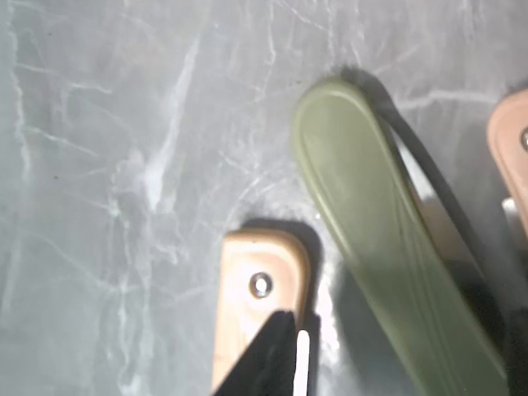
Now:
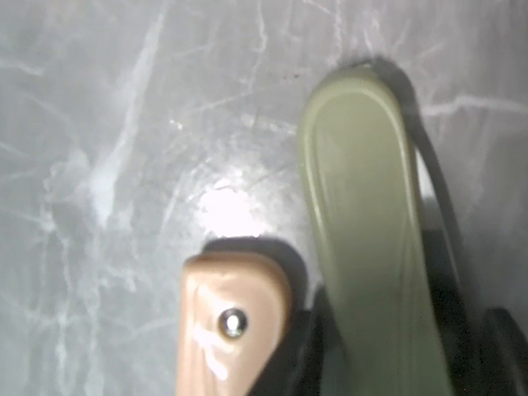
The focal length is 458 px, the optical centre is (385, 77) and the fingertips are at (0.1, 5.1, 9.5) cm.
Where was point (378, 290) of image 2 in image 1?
[369, 253]
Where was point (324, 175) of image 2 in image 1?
[317, 165]
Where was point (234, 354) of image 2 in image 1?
[260, 310]
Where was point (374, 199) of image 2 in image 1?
[362, 183]
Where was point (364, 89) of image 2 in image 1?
[339, 92]
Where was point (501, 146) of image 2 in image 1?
[471, 132]
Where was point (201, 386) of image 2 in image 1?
[234, 337]
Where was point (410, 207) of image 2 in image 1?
[391, 183]
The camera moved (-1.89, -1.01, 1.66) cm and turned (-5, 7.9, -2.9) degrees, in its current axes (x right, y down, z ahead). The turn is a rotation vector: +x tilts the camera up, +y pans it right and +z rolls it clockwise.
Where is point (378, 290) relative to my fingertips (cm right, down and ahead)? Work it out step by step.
Same point in image 1: (369, 253)
Lens distortion: small
Without the rotation = (369, 253) rotated by (5, -7.9, 2.9) degrees = (299, 208)
Shift in y = 208 − 290 = -82 px
Pixels from centre = 208 − 77 = 131 px
Depth = (focal length × move down − pixels from centre × move ahead) / shift = (458 × (-1.01) − 131 × 1.66) / (-82) = (-462.58 − 217.46) / (-82) = -680.04 / (-82) = 8.3 cm
Right of the camera ≈ -0.1 cm
Down from the camera ≈ 3.6 cm
From the fingertips = (right, down, depth) − fingertips = (-0.1, 3.6, 8.3) − (0.1, 5.1, 9.5) = (-0.2, -1.5, -1.2) cm
Between the fingers? no
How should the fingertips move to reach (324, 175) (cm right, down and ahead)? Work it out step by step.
Same point in image 1: (317, 165)
Lens distortion: small
Without the rotation = (317, 165) rotated by (5, -7.9, 2.9) degrees = (248, 121)
Shift in x = 248 − 324 = -76 px
Pixels from centre = 248 − 385 = -137 px
Depth = (focal length × move right − pixels from centre × move ahead) / shift = (458 × (-1.89) − (-137) × 1.66) / (-76) = (-865.62 − (-227.42)) / (-76) = -638.2 / (-76) = 8.4 cm
Right of the camera = (x − centre x) × depth / focal length = (324 − 385) × 8.4 / 458 = -1.1 cm
Down from the camera = (y − centre y) × depth / focal length = (175 − 77) × 8.4 / 458 = 1.8 cm
From the fingertips = (right, down, depth) − fingertips = (-1.1, 1.8, 8.4) − (0.1, 5.1, 9.5) = (-1.2, -3.3, -1.1) cm
Between the fingers? no
